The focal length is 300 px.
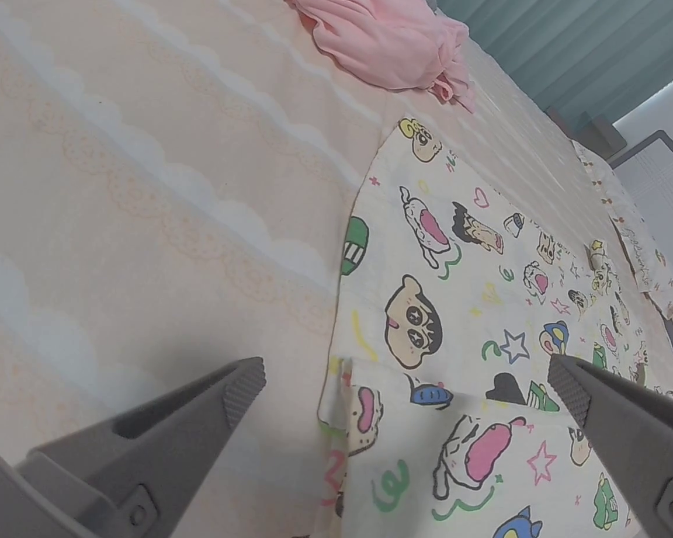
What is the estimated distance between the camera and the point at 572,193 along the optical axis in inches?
22.03

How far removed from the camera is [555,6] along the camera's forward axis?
815 millimetres

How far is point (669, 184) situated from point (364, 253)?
65.37 inches

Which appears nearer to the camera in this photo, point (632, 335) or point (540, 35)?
point (632, 335)

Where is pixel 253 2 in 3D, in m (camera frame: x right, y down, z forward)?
(-0.089, -0.230, 0.209)

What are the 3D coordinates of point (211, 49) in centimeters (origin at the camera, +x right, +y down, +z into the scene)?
(-8.9, -13.5, 16.2)

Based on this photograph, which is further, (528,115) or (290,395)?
(528,115)

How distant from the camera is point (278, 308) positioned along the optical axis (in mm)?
124

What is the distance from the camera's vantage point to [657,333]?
1.722ft

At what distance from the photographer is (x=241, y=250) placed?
127 millimetres

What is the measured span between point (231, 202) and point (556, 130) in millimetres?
1364

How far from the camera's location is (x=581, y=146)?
3.007ft

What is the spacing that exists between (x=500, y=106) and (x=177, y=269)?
0.682 metres

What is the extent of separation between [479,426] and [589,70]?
73.67 inches

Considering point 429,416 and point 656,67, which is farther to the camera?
point 656,67

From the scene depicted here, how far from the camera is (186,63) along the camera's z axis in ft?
0.483

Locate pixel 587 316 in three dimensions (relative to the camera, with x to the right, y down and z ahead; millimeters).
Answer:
(294, 71, 287)

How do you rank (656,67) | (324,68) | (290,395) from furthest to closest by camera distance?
(656,67) → (324,68) → (290,395)

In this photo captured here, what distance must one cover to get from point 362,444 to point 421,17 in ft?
1.081

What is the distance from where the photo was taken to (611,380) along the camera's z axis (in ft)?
0.177

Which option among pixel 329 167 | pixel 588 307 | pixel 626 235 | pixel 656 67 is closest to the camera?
pixel 329 167

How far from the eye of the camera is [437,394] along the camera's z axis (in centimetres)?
11.7

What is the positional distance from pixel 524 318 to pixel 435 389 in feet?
0.435
